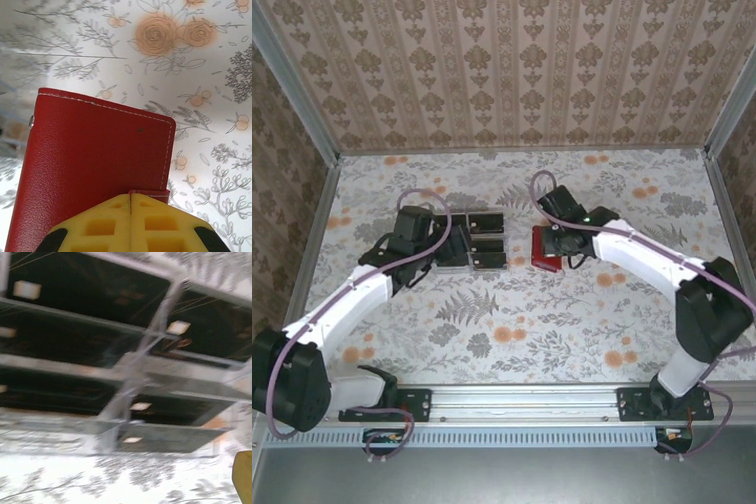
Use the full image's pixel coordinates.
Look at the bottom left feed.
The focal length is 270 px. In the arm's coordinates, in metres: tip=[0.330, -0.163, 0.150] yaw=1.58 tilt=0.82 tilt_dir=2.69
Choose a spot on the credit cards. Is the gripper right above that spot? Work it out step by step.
Credit cards: pixel (80, 285)
Spot straight below the gripper: (48, 448)
Error right in the image ≈ -0.007 m, after correcting for the viewing angle (in raw pixels, the point is right of the landing spot)
Error up in the image ≈ 0.085 m
Image right, in the arm's axes = (cos(yaw), sin(yaw)) = (cos(1.58), sin(1.58)) = (-0.009, 1.000)
Image up, in the arm's axes = (-sin(yaw), cos(yaw)) = (-1.000, -0.009)
Move = error right * image right + error up * image up = -0.007 * (-0.009, 1.000) + 0.085 * (-1.000, -0.009) = (-0.085, -0.008) m
New position = tip + move = (0.330, -0.163) + (-0.085, -0.008) = (0.245, -0.171) m
Length of the move = sqrt((-0.085)^2 + (-0.008)^2) = 0.085 m
Lined up (within 0.02 m)? 0.085 >= 0.02, so no
